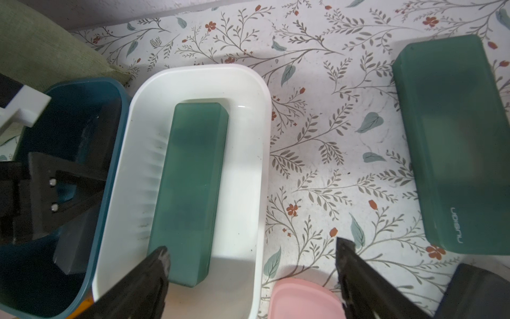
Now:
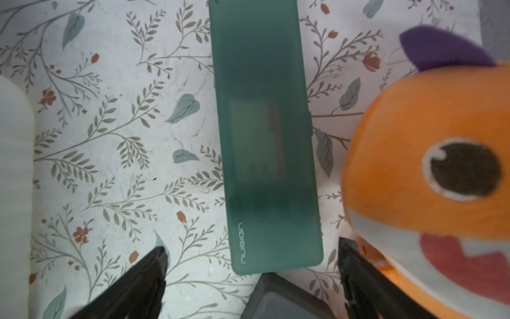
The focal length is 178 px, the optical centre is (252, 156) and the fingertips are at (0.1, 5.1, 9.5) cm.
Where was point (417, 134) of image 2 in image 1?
out of view
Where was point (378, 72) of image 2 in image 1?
out of view
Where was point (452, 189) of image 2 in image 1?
out of view
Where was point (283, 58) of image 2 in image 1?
[473, 82]
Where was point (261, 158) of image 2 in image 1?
[457, 161]
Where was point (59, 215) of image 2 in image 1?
[277, 194]
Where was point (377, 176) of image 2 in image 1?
out of view
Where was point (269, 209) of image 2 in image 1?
[478, 201]
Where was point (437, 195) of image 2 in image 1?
out of view
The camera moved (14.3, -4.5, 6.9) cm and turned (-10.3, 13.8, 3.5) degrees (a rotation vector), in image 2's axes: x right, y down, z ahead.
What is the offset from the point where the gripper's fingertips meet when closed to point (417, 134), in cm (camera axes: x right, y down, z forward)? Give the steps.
Match in image 1: out of view, so can't triangulate
Estimated depth: about 8.3 cm
Right of the camera = (x - centre x) * depth / focal length = (417 - 252) * 8.3 / 178 = 7.7 cm
Down from the camera = (y - centre y) * depth / focal length = (134 - 156) * 8.3 / 178 = -1.0 cm
From the fingertips = (right, down, depth) - fingertips = (7.7, -1.0, 8.3) - (0.1, 5.1, 9.5) = (7.6, -6.1, -1.2) cm
Would closing now pinch that exact spot? no
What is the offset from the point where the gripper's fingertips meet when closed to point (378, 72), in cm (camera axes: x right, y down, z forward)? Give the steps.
Match in image 1: out of view, so can't triangulate
Estimated depth: about 16.3 cm
Right of the camera: about 11.5 cm
Down from the camera: about -7.1 cm
From the fingertips = (right, down, depth) - fingertips = (11.5, -7.1, 16.3) - (0.1, 5.1, 9.5) = (11.4, -12.2, 6.8) cm
Would closing now pinch that exact spot? no
